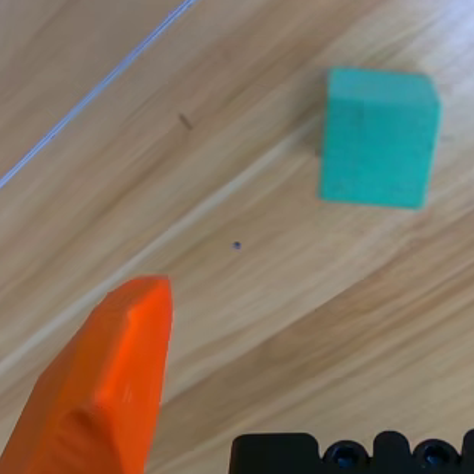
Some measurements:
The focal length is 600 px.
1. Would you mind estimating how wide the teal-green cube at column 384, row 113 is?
I'd estimate 3.9 centimeters.
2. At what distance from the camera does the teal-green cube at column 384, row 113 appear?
The camera is 21.0 centimeters from the teal-green cube at column 384, row 113.
